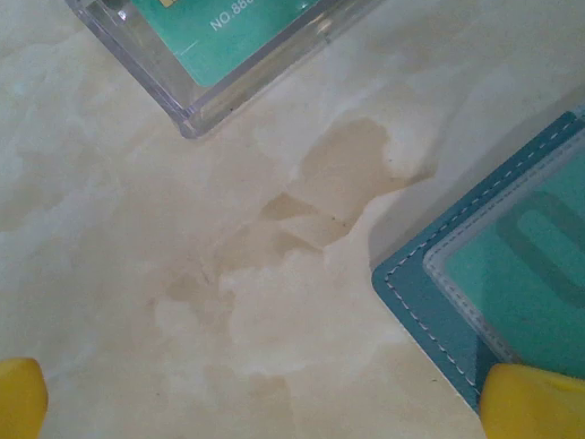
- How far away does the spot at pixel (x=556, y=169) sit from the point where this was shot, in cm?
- Roughly 10.1 centimeters.
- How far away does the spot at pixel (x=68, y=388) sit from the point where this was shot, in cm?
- Roughly 12.8 centimeters.
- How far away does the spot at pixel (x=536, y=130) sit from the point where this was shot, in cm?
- Roughly 11.1 centimeters.
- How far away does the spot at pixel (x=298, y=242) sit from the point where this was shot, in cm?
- Roughly 12.0 centimeters.
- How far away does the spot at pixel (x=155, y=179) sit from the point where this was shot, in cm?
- Roughly 13.8 centimeters.
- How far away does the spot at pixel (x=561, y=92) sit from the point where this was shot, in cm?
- Roughly 11.2 centimeters.
